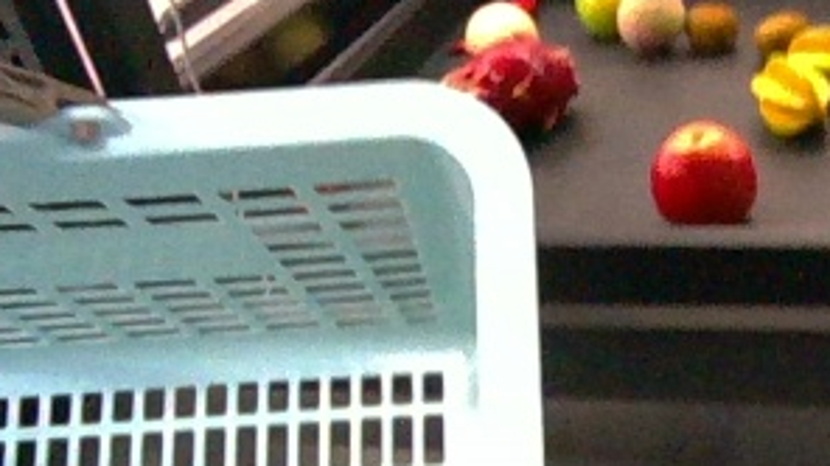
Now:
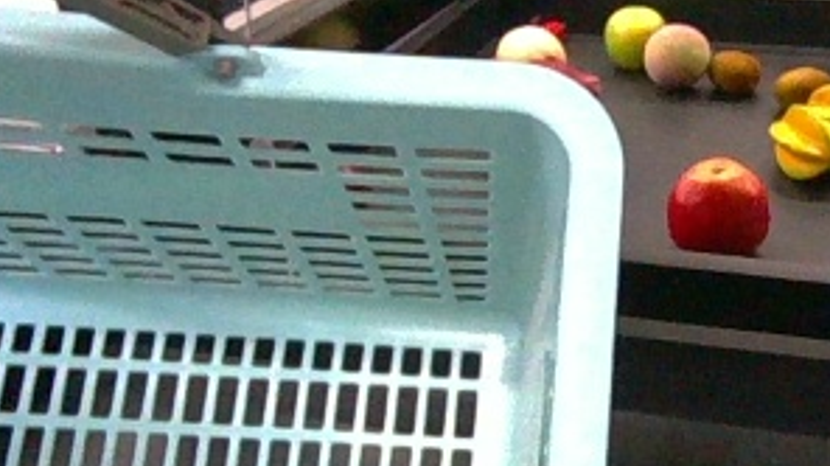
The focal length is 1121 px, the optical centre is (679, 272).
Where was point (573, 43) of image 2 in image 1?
[545, 16]
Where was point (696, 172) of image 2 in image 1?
[675, 142]
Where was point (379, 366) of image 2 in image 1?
[338, 400]
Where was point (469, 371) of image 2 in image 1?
[432, 394]
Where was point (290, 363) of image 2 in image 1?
[245, 408]
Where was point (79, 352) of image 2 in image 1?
[27, 423]
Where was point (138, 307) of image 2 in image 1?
[80, 369]
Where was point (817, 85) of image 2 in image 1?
[796, 32]
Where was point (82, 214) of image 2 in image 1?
out of view
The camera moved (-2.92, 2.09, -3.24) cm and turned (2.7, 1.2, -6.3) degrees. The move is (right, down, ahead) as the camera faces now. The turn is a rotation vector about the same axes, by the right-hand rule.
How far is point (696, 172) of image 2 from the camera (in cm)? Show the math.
Same point in image 1: (675, 142)
Lens distortion: small
With the camera's turn undone = (675, 142) rotated by (-2.7, -1.2, 6.3) degrees = (663, 194)
Shift in x = 663 - 696 = -33 px
Pixels from centre = 663 - 679 = -16 px
Depth = (focal length × move right - pixels from centre × move ahead) / shift = (1121 × (-2.92) - (-16) × (-3.24)) / (-33) = (-3273.32 - 51.84) / (-33) = -3325.16 / (-33) = 100.8 cm
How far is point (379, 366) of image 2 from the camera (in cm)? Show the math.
Same point in image 1: (338, 400)
Lens distortion: small
With the camera's turn undone = (338, 400) rotated by (-2.7, -1.2, 6.3) degrees = (295, 415)
Shift in x = 295 - 379 = -84 px
Pixels from centre = 295 - 679 = -384 px
Depth = (focal length × move right - pixels from centre × move ahead) / shift = (1121 × (-2.92) - (-384) × (-3.24)) / (-84) = (-3273.32 - 1244.16) / (-84) = -4517.48 / (-84) = 53.8 cm
